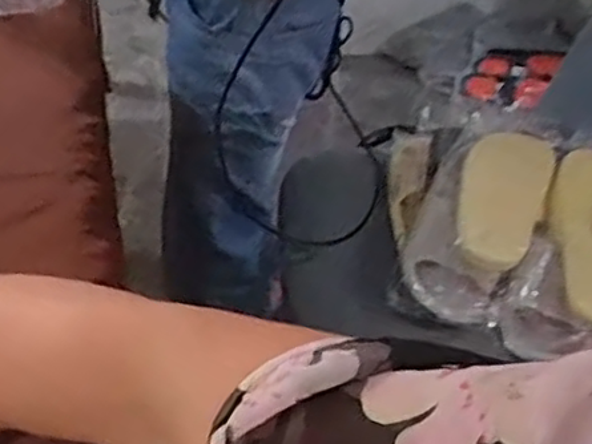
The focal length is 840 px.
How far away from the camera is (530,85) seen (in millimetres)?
2341

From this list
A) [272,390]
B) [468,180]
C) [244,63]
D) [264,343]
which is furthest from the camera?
[468,180]

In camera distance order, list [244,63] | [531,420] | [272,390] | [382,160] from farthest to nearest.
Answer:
1. [382,160]
2. [244,63]
3. [272,390]
4. [531,420]

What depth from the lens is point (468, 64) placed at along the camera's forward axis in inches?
99.91

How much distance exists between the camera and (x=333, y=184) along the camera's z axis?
1239 mm

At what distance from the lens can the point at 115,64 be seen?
8.387 ft

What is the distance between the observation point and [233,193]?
3.537 ft

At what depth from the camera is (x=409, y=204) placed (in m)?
1.156

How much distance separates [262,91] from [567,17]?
1.751 metres

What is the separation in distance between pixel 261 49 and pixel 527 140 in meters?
0.400

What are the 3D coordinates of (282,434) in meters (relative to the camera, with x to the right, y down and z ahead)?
(-0.005, 0.085, 0.340)

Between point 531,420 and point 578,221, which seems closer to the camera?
point 531,420

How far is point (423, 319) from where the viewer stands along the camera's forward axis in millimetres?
995

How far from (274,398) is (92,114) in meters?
0.508

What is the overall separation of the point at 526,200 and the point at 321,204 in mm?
325

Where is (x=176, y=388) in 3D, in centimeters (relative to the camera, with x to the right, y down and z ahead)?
(-5.5, 7.6, 38.5)

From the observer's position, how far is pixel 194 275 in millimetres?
1165

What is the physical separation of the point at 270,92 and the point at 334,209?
316mm

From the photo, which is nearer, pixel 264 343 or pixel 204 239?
pixel 264 343

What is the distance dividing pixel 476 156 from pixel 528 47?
163.2cm

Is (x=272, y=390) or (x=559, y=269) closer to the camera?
(x=272, y=390)

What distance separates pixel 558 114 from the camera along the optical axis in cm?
121.9

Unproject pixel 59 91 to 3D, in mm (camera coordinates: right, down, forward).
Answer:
(-222, -123, 791)
